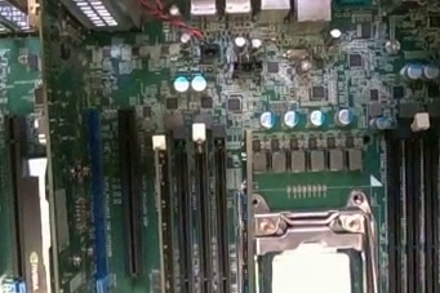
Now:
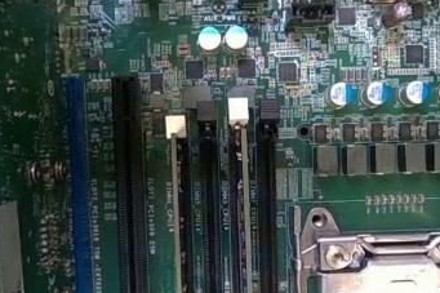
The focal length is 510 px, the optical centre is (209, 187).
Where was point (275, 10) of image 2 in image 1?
[225, 64]
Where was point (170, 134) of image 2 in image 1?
[155, 147]
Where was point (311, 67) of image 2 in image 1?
[250, 101]
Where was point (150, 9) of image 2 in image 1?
[142, 64]
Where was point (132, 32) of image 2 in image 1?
[131, 79]
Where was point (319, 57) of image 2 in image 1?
[255, 94]
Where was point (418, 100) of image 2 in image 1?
[319, 122]
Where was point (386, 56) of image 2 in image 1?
[299, 93]
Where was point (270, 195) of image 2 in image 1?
[222, 186]
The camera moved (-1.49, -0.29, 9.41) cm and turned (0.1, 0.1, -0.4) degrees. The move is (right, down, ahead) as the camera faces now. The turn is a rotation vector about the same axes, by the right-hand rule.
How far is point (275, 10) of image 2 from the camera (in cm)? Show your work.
Same point in image 1: (225, 64)
Lens distortion: small
Corrected for the turn = (225, 64) rotated by (-0.1, -0.1, 0.4) degrees = (225, 65)
Parallax in y = 65 - 10 = 55 px
Pixels from centre = 65 - 187 = -122 px
Depth = (focal length * move down - pixels from centre * move ahead) / parallax = (510 * (-0.29) - (-122) * 9.41) / 55 = (-147.9 - (-1148.02)) / 55 = 1000.12 / 55 = 18.2 cm
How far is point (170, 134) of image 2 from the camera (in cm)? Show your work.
Same point in image 1: (155, 147)
Lens distortion: small
Corrected for the turn = (155, 147) rotated by (-0.1, -0.1, 0.4) degrees = (154, 148)
Parallax in x = 154 - 170 = -16 px
Pixels from centre = 154 - 209 = -55 px
Depth = (focal length * move right - pixels from centre * move ahead) / parallax = (510 * (-1.49) - (-55) * 9.41) / (-16) = (-759.9 - (-517.55)) / (-16) = -242.35 / (-16) = 15.1 cm
